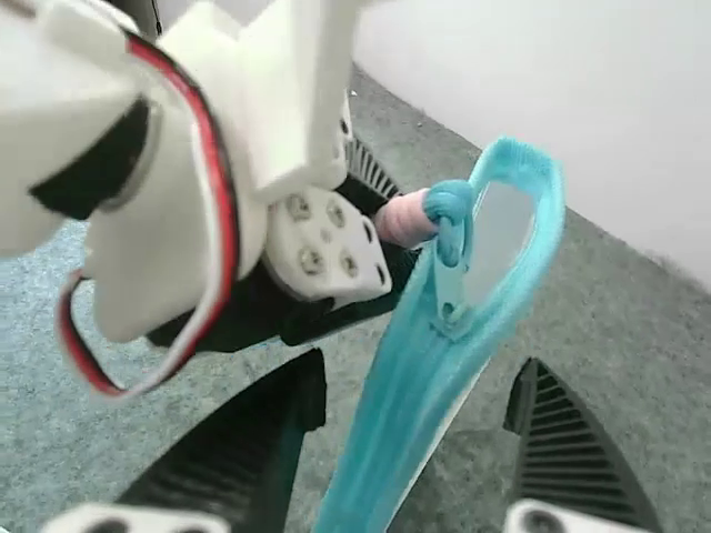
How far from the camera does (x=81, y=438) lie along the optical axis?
308mm

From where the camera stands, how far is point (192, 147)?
0.08 metres

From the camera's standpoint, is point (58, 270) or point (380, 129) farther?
point (380, 129)

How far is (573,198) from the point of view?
0.49 meters

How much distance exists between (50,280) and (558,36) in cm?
46.0

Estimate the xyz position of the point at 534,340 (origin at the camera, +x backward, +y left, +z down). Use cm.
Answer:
(-37.2, -12.6, 5.4)

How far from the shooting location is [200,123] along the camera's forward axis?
77 mm

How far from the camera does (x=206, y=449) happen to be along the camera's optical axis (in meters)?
0.09

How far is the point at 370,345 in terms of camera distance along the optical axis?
0.36 meters

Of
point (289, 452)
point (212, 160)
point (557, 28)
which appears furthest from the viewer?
point (557, 28)

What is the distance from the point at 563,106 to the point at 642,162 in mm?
87

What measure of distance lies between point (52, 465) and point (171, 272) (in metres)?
0.28

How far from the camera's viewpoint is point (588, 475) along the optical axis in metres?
0.09

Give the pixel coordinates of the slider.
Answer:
[450,317]

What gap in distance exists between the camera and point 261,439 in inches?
3.72

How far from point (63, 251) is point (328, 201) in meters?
0.38

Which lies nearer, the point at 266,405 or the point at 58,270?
the point at 266,405

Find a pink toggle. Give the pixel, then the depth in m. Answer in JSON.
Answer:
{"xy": [400, 218], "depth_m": 0.146}

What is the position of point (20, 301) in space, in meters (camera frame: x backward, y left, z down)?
(-0.365, 0.251, 0.024)
